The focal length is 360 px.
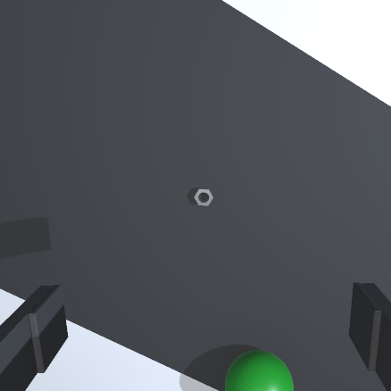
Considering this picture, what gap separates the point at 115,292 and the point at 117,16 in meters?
0.214

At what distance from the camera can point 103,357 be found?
337 mm

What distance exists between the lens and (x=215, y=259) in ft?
0.985

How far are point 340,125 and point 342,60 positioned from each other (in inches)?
1.76

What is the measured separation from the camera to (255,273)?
30.1 cm

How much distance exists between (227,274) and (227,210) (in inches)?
2.20

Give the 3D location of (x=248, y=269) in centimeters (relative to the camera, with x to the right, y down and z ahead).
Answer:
(4.4, 6.1, 30.0)

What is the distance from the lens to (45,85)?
0.895 feet

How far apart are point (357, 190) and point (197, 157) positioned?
4.97 inches

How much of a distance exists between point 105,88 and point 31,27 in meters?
0.063

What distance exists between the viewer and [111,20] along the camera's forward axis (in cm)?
25.7

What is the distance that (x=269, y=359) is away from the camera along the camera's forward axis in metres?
0.290

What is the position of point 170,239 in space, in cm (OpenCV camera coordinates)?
(-2.0, 3.6, 29.8)

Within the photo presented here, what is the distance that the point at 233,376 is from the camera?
28.8 cm

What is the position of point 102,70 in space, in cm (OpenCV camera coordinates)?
(-6.6, -8.9, 26.7)

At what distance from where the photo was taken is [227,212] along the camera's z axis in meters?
0.288

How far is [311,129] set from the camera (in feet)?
0.873
